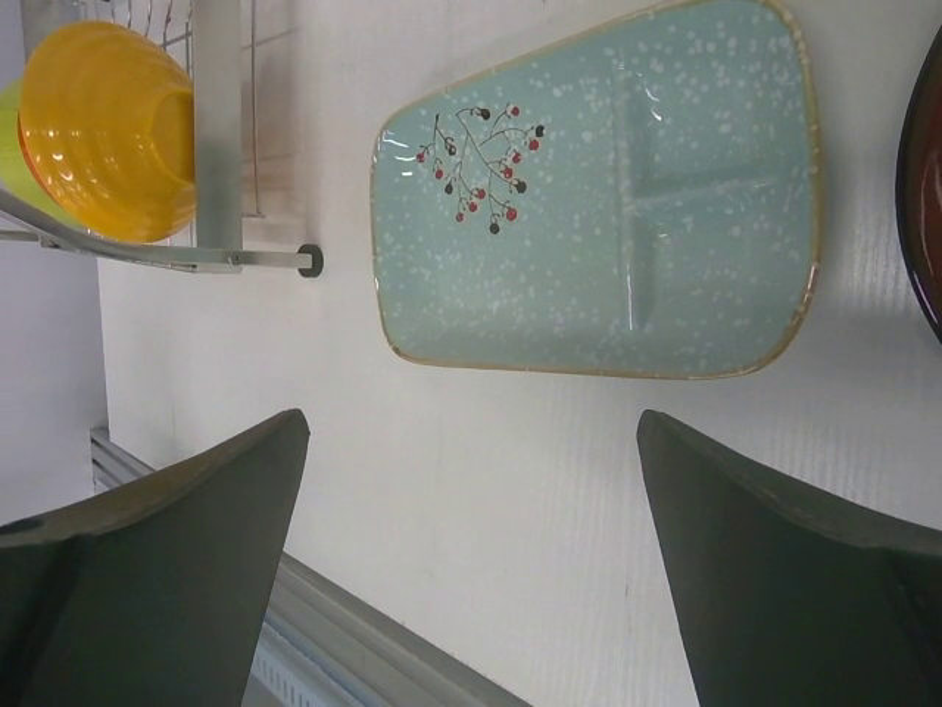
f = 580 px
[request] How far are the tips of the gripper jaws from the teal dish at (589, 221)? Tell me briefly.
[reply] Roughly 13.8 centimeters.
